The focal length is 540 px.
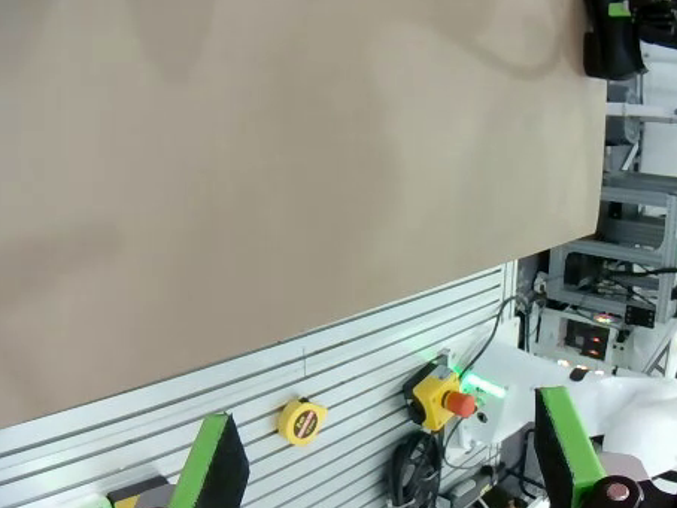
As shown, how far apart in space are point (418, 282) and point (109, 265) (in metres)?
0.346

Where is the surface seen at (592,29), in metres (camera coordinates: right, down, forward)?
(0.427, -0.388, 0.801)

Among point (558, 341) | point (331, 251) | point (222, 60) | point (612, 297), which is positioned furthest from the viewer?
point (558, 341)

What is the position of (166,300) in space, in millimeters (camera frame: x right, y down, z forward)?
(-130, 34, 395)

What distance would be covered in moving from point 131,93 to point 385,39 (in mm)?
260

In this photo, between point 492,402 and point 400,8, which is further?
point 492,402

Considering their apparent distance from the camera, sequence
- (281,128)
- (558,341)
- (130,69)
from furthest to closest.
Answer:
(558,341), (281,128), (130,69)

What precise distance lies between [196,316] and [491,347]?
2.212ft

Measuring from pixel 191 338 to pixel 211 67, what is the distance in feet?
0.684

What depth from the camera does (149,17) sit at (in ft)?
1.124

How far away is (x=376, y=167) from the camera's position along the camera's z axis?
0.523 metres

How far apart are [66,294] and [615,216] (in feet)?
8.942

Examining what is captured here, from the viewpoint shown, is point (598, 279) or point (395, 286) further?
point (598, 279)

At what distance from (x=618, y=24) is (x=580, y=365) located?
2.434 metres

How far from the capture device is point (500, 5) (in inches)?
24.40

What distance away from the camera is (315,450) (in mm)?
734

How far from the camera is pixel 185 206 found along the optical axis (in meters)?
0.393

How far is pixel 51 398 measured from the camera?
340mm

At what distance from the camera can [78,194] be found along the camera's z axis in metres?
0.335

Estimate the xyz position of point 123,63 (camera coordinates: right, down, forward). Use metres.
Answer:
(-0.149, -0.130, 0.338)

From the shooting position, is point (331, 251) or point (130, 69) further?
point (331, 251)

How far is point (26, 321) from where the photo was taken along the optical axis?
0.322m

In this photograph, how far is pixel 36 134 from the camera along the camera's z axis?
30.8 centimetres
